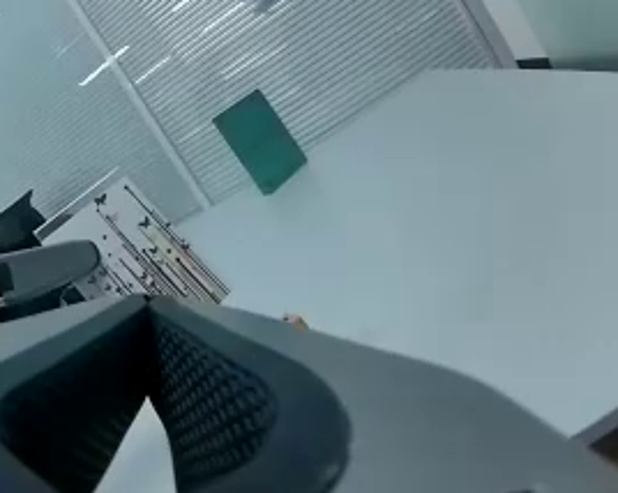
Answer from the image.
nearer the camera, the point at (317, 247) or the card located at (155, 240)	card located at (155, 240)
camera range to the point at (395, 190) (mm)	594
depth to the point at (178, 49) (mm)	975
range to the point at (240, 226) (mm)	869
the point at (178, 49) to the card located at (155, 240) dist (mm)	998
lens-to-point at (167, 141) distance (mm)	1103
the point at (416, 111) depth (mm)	838
